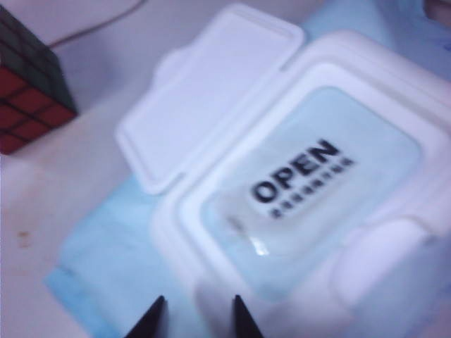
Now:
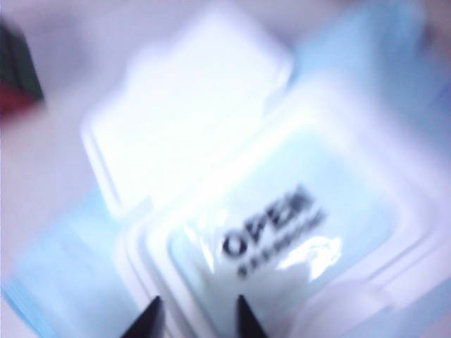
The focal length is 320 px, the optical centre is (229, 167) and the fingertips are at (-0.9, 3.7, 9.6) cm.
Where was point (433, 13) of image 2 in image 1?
out of view
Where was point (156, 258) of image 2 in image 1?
[190, 224]
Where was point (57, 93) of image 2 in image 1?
[91, 102]
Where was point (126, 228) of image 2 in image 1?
[161, 202]
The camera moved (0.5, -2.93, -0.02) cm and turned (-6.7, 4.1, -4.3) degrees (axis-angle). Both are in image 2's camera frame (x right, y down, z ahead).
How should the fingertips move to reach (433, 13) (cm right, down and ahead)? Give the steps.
Same point in image 1: out of view, so can't triangulate
Estimated depth ≈ 15.6 cm
Right of the camera = (x − centre x) × depth ÷ focal length = (433 − 229) × 15.6 ÷ 320 = 9.9 cm
Down from the camera = (y − centre y) × depth ÷ focal length = (13 − 167) × 15.6 ÷ 320 = -7.5 cm
Offset = (right, down, depth) − fingertips = (9.9, -7.5, 15.6) − (-0.9, 3.7, 9.6) = (10.8, -11.2, 6.0) cm
Between the fingers? no
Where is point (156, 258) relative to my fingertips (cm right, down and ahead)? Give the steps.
Same point in image 1: (190, 224)
Lens distortion: small
Corrected for the turn = (190, 224) rotated by (6.7, -4.1, 4.3) degrees = (164, 183)
Parallax in y = 183 − 258 = -75 px
Pixels from centre = 183 − 167 = 16 px
Depth = (focal length × move down − pixels from centre × move ahead) ÷ parallax = (320 × (-2.93) − 16 × (-0.02)) ÷ (-75) = (-937.6 − (-0.32)) ÷ (-75) = -937.28 ÷ (-75) = 12.5 cm
Right of the camera = (x − centre x) × depth ÷ focal length = (156 − 229) × 12.5 ÷ 320 = -2.9 cm
Down from the camera = (y − centre y) × depth ÷ focal length = (258 − 167) × 12.5 ÷ 320 = 3.6 cm
Offset = (right, down, depth) − fingertips = (-2.9, 3.6, 12.5) − (-0.9, 3.7, 9.6) = (-2.0, -0.1, 2.9) cm
Between the fingers? no
